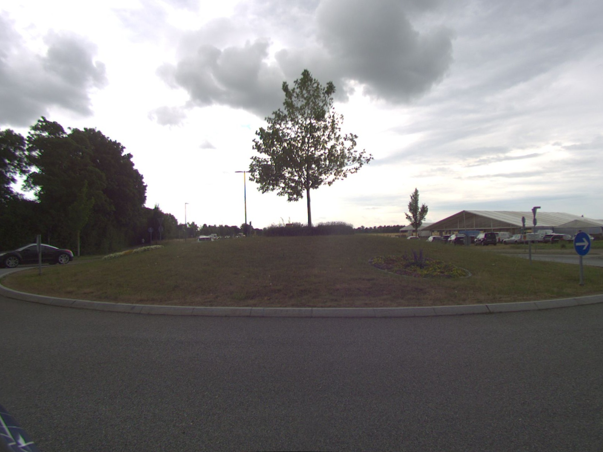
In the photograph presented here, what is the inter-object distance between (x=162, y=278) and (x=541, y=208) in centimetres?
3092

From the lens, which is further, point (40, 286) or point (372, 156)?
point (372, 156)

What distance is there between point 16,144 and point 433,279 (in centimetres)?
4072

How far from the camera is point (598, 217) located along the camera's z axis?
30.1 ft

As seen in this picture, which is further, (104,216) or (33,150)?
(104,216)

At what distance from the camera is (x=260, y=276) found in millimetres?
9035

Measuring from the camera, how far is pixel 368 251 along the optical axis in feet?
40.8

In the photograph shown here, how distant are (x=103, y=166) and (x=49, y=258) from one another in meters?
23.6

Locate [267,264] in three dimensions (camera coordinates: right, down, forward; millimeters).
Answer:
(-937, 1027, 10208)

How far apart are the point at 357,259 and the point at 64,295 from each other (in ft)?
24.5

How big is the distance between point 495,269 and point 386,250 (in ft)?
11.0

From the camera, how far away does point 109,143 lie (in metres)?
43.4

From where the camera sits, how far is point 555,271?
38.1 ft

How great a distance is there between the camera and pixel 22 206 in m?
32.7

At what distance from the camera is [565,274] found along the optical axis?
11314 millimetres

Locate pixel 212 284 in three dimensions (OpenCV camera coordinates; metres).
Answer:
(-2.01, 1.29, 8.43)

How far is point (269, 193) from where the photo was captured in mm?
17795

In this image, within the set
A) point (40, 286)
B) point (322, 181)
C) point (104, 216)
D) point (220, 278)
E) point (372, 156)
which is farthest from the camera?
point (104, 216)

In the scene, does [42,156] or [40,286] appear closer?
[40,286]

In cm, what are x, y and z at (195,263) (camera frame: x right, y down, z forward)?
(-305, 104, 1074)

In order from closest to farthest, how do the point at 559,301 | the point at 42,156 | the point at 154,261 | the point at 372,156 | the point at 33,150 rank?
the point at 559,301
the point at 154,261
the point at 372,156
the point at 42,156
the point at 33,150

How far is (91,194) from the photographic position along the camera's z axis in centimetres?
3452

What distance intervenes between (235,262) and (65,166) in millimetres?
33340
